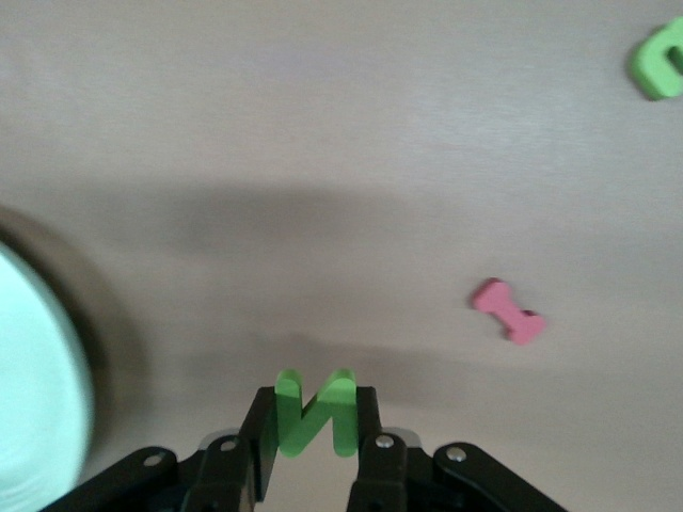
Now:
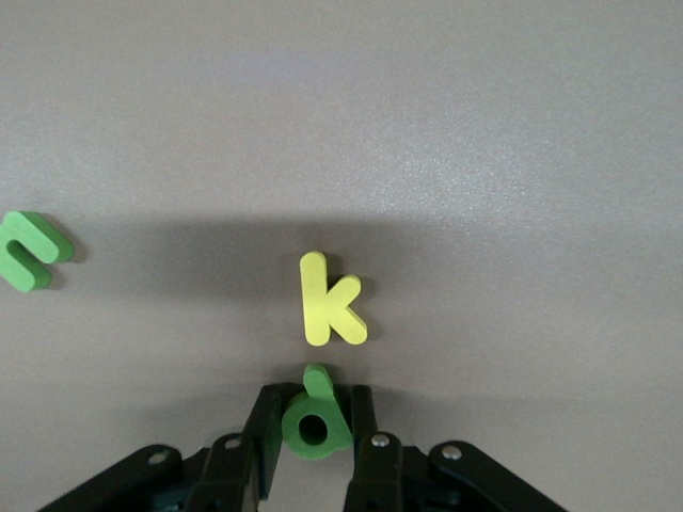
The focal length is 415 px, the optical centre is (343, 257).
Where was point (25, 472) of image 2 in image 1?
[598, 268]
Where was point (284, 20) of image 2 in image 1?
out of view
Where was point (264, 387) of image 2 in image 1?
on the gripper
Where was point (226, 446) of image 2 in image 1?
on the gripper
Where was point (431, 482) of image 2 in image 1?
on the gripper
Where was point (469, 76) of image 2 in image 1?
out of view
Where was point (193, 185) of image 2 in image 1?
out of view
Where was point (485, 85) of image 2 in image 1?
out of view
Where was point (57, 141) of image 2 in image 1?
out of view
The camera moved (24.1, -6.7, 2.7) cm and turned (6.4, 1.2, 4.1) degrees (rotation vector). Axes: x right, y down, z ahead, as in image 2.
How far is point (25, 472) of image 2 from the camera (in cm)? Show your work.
In image 1: (598, 268)
Lens distortion: small
Corrected for the turn = (598, 268) rotated by (-6.4, -1.2, -4.1) degrees = (590, 296)
Shift in x = 590 - 25 = 565 px
Pixels from centre = 590 - 343 = 247 px
Depth = (focal length * move right - pixels from centre * move ahead) / shift = (415 * 24.1 - 247 * 2.7) / 565 = (10001.5 - 666.9) / 565 = 9334.6 / 565 = 16.5 cm
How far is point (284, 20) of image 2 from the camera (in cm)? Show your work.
In image 1: out of view, so can't triangulate
Depth ~ 14.3 cm
